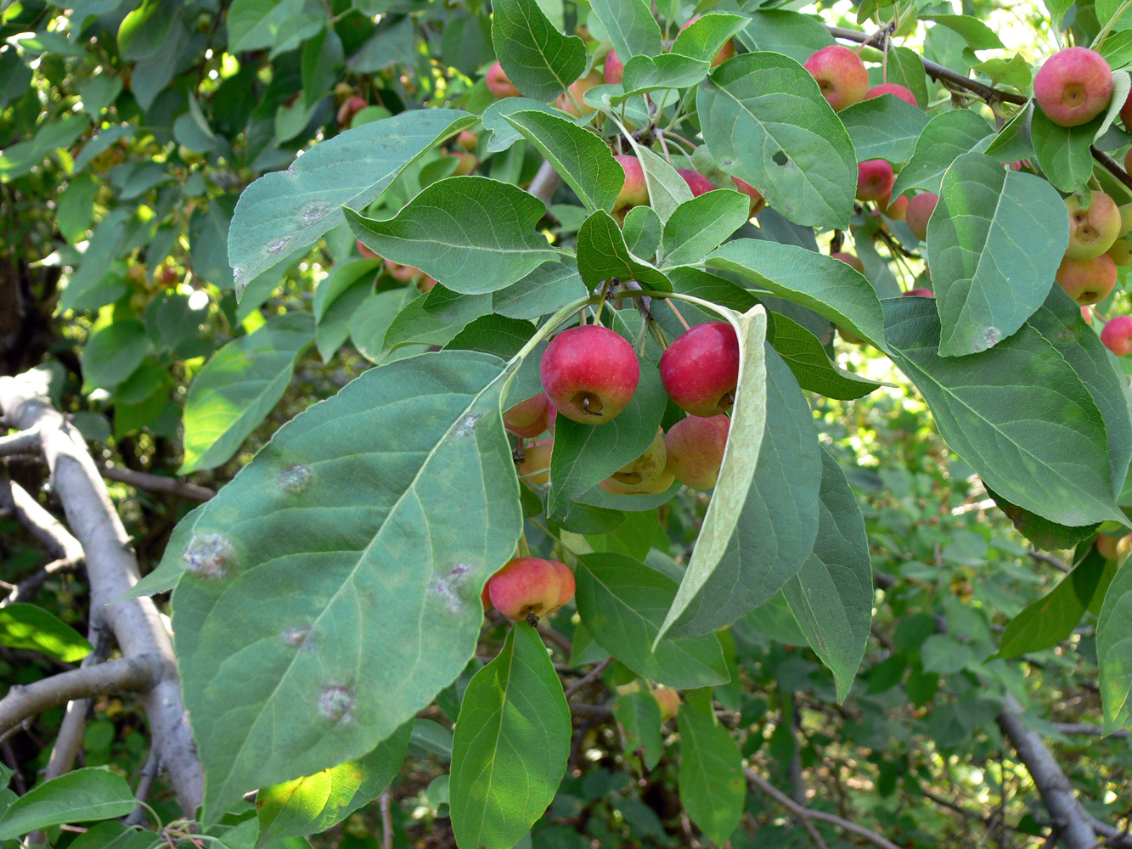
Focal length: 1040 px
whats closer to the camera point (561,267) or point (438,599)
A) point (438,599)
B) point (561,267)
A) point (438,599)
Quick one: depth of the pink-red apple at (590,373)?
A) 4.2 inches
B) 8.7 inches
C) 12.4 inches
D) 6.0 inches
B) 8.7 inches
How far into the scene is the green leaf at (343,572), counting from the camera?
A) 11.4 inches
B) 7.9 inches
B) 7.9 inches
